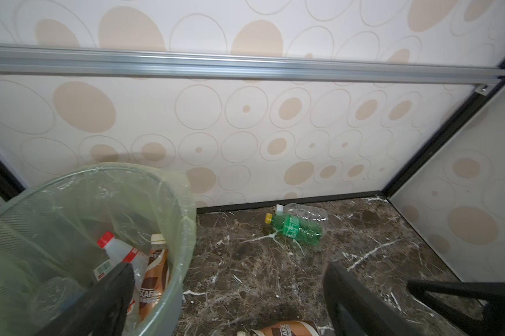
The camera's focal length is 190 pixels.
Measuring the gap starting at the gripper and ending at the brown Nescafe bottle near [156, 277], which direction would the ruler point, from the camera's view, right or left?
Left
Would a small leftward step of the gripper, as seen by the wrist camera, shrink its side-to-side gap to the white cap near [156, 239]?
Yes
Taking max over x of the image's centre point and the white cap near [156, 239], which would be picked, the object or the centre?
The centre
